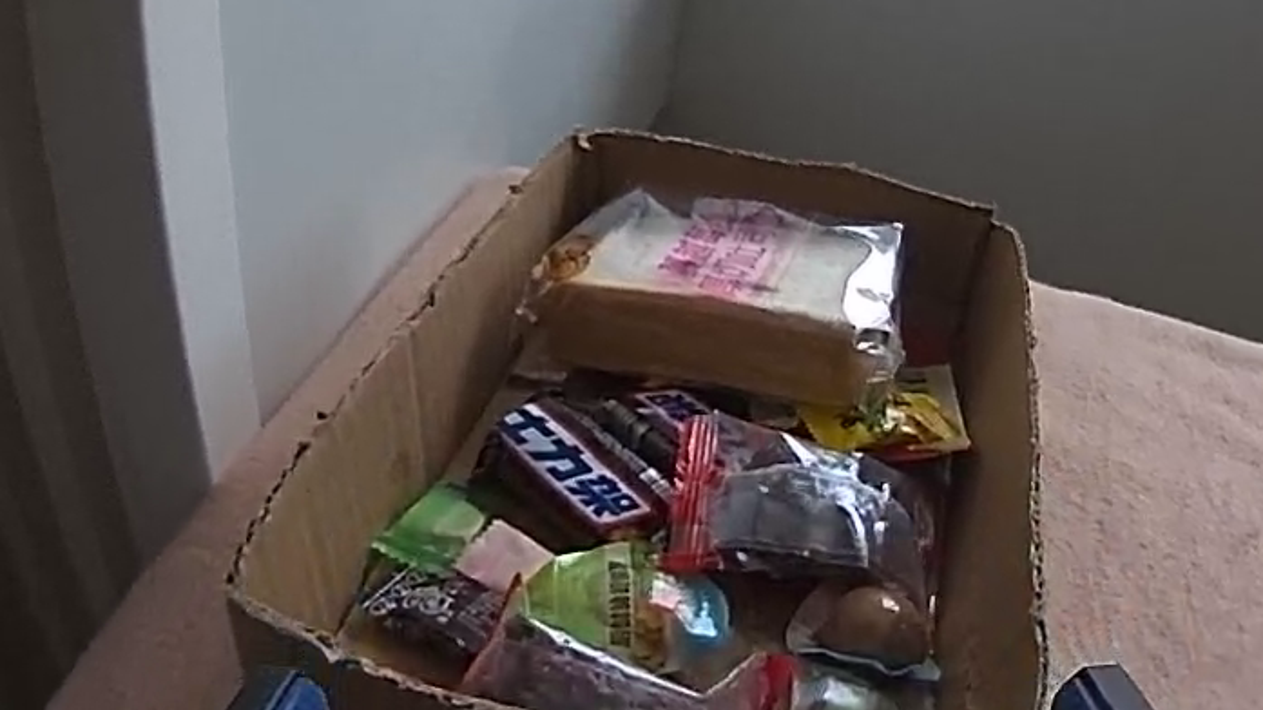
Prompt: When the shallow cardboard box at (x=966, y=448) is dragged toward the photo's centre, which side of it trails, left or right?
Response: right

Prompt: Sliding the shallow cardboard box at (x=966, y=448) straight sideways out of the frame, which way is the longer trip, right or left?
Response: left

